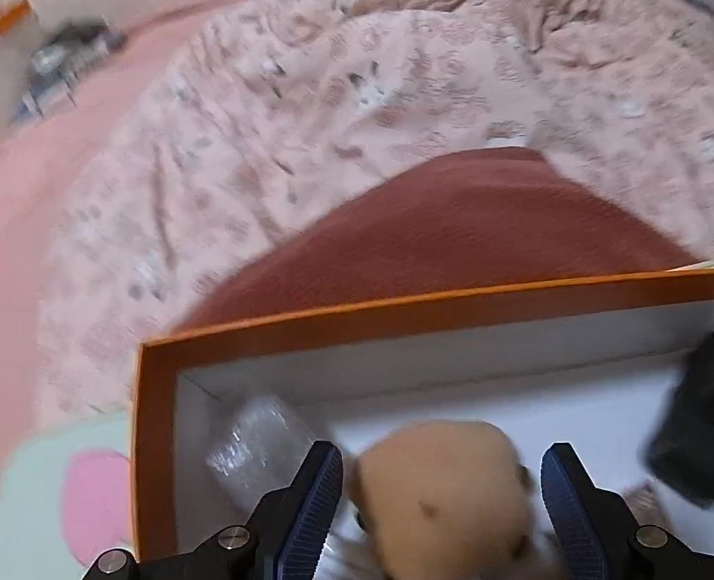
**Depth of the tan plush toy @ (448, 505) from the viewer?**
9.9 cm

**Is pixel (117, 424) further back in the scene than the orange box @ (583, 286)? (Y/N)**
Y

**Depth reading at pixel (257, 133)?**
53.8 cm

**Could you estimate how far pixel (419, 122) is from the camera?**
40.2 cm

